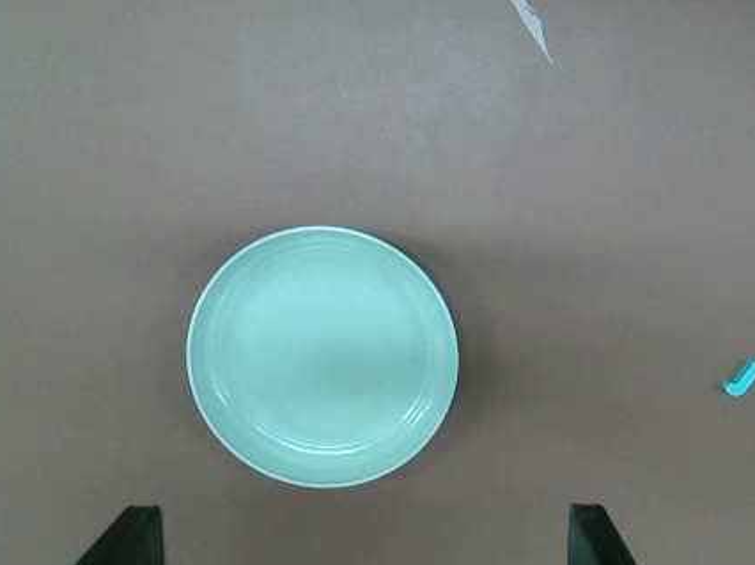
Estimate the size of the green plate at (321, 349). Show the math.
Actual size ≈ 19.8 cm
Edges: (186, 356), (458, 356)
Size in pixels = 458 − 186 = 272 px
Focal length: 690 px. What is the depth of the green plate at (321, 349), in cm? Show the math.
Depth = focal length × actual size / size in pixels = 690 × 19.8 / 272 = 50.2 cm
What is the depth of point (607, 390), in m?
0.53
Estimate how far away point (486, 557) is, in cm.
55.1
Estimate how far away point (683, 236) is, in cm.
50.9
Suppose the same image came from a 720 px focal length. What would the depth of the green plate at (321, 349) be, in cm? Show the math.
Depth = focal length × actual size / size in pixels = 720 × 19.8 / 272 = 52.4 cm
